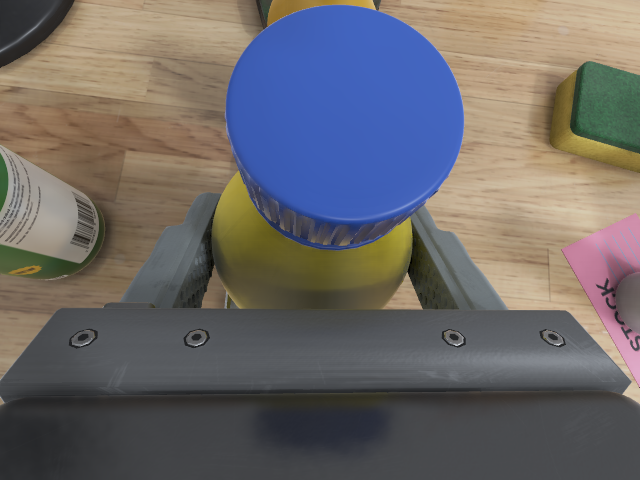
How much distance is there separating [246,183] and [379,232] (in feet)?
0.075

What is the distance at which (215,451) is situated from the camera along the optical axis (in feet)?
0.168

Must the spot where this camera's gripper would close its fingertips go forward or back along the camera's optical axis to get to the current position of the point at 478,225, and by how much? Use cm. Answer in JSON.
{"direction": "forward", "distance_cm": 12.6}

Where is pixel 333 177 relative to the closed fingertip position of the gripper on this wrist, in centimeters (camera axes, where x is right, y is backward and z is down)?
(0.6, 11.3, 0.2)

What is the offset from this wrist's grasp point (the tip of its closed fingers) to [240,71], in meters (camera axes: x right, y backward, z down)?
(-0.007, 0.111, -0.013)

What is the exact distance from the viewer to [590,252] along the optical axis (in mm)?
291

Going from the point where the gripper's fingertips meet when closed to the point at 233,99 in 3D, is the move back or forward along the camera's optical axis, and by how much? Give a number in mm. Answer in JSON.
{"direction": "back", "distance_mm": 112}

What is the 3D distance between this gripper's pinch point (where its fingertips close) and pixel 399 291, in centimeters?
13.7

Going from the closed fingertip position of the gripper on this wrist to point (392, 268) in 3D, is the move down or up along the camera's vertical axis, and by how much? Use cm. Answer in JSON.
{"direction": "down", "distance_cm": 2.0}

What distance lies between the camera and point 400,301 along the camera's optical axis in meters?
0.272

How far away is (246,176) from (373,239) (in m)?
0.025

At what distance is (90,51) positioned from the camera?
0.295 m

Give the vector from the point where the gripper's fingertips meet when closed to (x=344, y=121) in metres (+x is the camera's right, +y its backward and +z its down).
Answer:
(0.008, 0.111, -0.006)

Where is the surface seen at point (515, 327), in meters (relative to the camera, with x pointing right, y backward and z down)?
(0.041, -0.076, 0.018)

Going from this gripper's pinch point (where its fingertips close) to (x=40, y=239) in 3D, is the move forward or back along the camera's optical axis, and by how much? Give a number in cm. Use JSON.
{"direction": "forward", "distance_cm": 3.2}

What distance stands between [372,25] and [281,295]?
7.1 cm

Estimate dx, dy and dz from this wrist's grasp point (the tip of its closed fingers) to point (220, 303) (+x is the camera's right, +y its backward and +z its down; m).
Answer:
(-0.068, -0.099, 0.057)

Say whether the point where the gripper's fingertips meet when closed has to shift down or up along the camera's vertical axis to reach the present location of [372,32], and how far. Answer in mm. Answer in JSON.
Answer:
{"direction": "up", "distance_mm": 21}

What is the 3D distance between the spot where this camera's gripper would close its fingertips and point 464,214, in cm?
17.4

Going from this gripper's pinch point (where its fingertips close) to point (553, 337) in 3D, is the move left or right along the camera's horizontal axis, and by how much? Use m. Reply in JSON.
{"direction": "right", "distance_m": 0.052}
